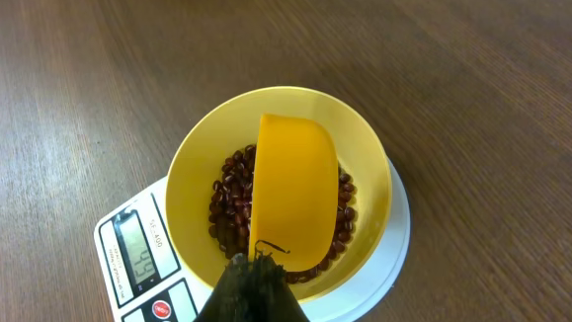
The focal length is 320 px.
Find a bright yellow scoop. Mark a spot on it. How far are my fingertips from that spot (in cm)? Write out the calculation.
Where the fingertips would meet: pixel (255, 271), depth ~ 9.5 cm
Bright yellow scoop: pixel (294, 190), depth ~ 12.2 cm
Ahead = object depth - fingertip depth = 12.2 - 9.5 = 2.7 cm
Right of the fingertips ~ 1.5 cm
Down from the fingertips ~ -2.1 cm
Straight-line distance = sqrt(ahead**2 + right**2 + down**2) = sqrt(2.7**2 + 1.5**2 + (-2.1)**2) = 3.7 cm
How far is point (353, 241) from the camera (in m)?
0.183
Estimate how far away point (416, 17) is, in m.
0.297
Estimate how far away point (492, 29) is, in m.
0.274
